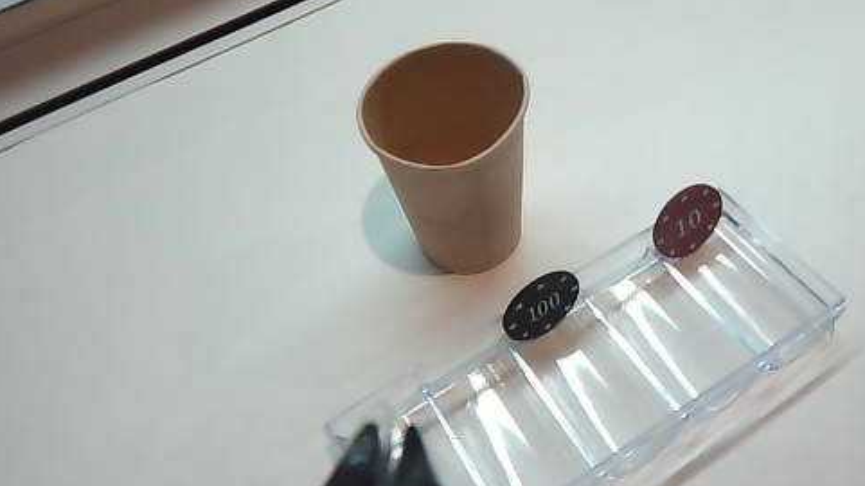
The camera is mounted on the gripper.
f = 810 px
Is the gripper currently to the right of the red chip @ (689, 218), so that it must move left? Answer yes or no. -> no
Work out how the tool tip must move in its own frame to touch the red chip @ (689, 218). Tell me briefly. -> Go 108mm right, 135mm down and 242mm forward.
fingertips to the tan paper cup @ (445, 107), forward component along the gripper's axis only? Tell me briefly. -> Around 281mm forward.
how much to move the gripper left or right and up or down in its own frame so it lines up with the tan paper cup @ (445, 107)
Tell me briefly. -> It's 4mm left and 98mm down.
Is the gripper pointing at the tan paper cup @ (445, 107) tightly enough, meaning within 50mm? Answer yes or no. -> no
